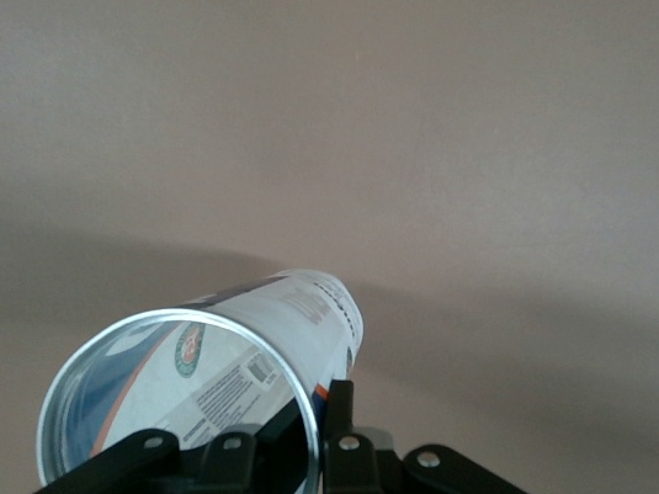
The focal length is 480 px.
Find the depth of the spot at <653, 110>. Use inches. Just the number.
16.3
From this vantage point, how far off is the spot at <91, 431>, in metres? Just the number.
0.165
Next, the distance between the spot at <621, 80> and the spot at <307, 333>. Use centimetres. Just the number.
40.1
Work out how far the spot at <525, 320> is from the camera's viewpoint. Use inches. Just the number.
16.8
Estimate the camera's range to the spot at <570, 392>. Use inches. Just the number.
17.3
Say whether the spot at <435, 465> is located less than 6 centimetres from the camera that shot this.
no
